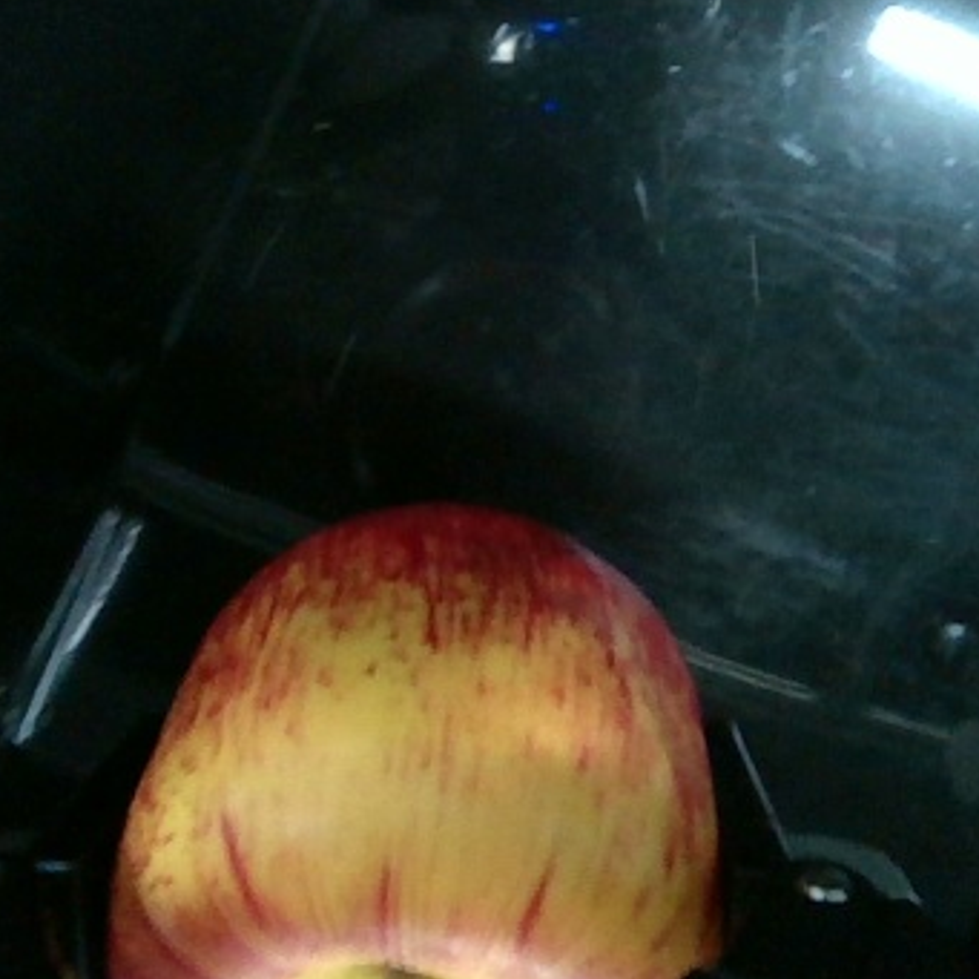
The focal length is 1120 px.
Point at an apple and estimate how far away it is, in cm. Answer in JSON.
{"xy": [420, 828], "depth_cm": 10.3}
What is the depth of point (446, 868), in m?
0.102
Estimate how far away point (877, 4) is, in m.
0.165
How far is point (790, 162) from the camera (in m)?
0.173
